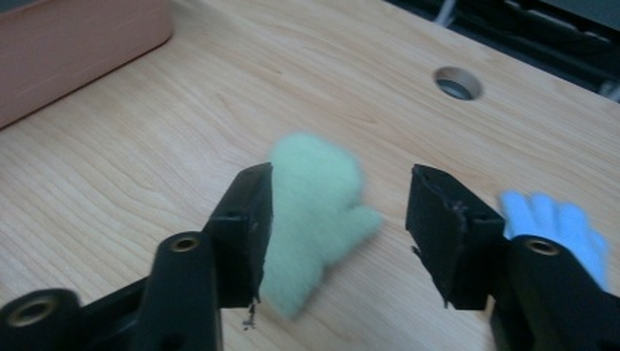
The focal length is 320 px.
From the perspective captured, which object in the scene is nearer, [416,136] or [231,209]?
[231,209]

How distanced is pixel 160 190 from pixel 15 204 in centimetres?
8.6

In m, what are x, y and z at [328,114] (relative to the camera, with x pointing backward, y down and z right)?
(-0.270, -0.051, 0.016)

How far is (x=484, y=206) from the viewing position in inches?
3.01

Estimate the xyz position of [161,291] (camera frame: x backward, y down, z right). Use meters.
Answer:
(-0.056, 0.021, -0.026)

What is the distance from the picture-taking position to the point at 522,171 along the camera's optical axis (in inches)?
10.13

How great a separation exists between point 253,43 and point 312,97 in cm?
9.2

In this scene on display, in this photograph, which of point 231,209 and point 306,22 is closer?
point 231,209

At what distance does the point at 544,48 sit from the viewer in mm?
1497

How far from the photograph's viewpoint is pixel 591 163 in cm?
27.1

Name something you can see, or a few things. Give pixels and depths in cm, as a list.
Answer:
- blue glove (559, 225): 22.0 cm
- pale green mitten (315, 212): 19.6 cm
- pink bin (72, 44): 23.0 cm

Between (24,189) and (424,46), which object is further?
(424,46)

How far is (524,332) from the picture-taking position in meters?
0.062

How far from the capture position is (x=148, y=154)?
229 millimetres

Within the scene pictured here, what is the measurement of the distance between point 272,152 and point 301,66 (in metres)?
0.122

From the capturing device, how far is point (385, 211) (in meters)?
0.224

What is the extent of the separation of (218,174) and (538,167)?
0.845ft

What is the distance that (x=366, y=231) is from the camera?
7.82 inches
